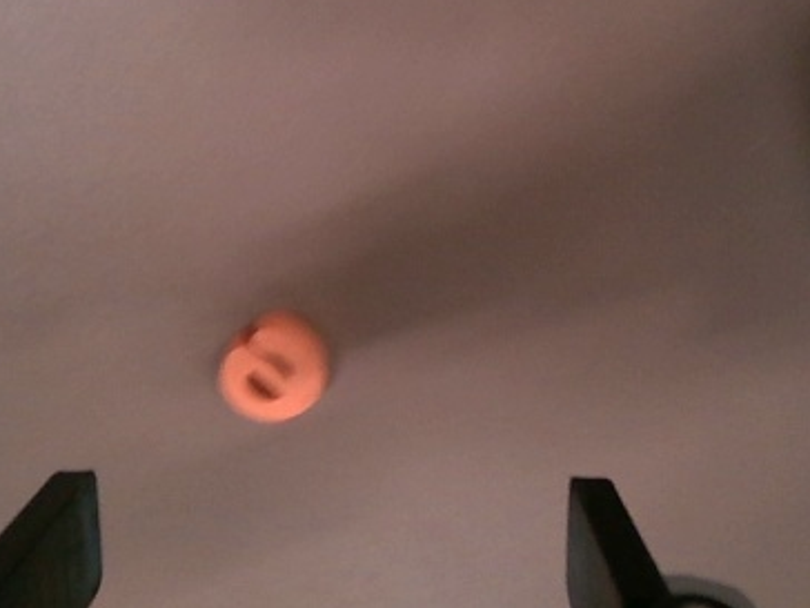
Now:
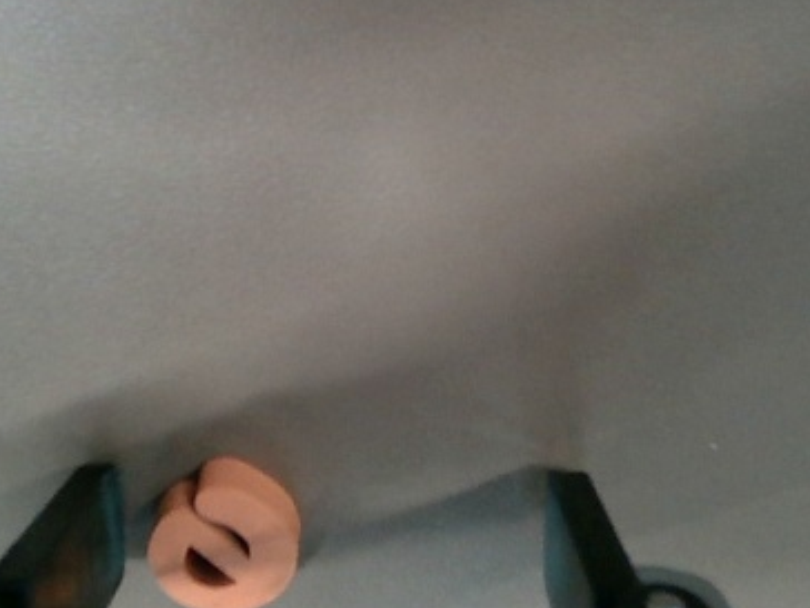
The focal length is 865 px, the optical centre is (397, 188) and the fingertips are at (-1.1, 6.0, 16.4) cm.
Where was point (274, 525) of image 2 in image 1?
[310, 358]
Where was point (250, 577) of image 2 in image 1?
[291, 393]
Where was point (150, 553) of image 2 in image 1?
[221, 379]
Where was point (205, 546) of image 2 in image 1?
[259, 373]
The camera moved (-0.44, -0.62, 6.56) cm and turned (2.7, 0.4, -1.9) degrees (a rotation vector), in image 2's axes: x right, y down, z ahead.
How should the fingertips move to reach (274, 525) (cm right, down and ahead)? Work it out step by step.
Match in image 1: (310, 358)
Lens distortion: small
Corrected for the turn = (310, 358) rotated by (-2.7, -0.4, 1.9) degrees = (297, 398)
Disparity in y = 398 - 525 = -127 px
Pixels from centre = 398 - 188 = 210 px
Depth = (focal length · move down - pixels from centre · move ahead) / disparity = (865 · (-0.62) - 210 · 6.56) / (-127) = (-536.3 - 1377.6) / (-127) = -1913.9 / (-127) = 15.1 cm
Right of the camera = (x - centre x) · depth / focal length = (274 - 397) · 15.1 / 865 = -2.1 cm
Down from the camera = (y - centre y) · depth / focal length = (525 - 188) · 15.1 / 865 = 5.9 cm
Offset = (right, down, depth) - fingertips = (-2.1, 5.9, 15.1) - (-1.1, 6.0, 16.4) = (-1.0, -0.1, -1.3) cm
If I closed now, would that point be between the fingertips? yes
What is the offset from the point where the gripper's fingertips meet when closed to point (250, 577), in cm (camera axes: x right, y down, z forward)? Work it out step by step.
Match in image 1: (291, 393)
Lens distortion: small
Corrected for the turn = (291, 393) rotated by (-2.7, -0.4, 1.9) degrees = (276, 433)
Disparity in y = 433 - 577 = -144 px
Pixels from centre = 433 - 188 = 245 px
Depth = (focal length · move down - pixels from centre · move ahead) / disparity = (865 · (-0.62) - 245 · 6.56) / (-144) = (-536.3 - 1607.2) / (-144) = -2143.5 / (-144) = 14.9 cm
Right of the camera = (x - centre x) · depth / focal length = (250 - 397) · 14.9 / 865 = -2.5 cm
Down from the camera = (y - centre y) · depth / focal length = (577 - 188) · 14.9 / 865 = 6.7 cm
Offset = (right, down, depth) - fingertips = (-2.5, 6.7, 14.9) - (-1.1, 6.0, 16.4) = (-1.4, 0.7, -1.5) cm
If I closed now, would that point be between the fingertips? yes
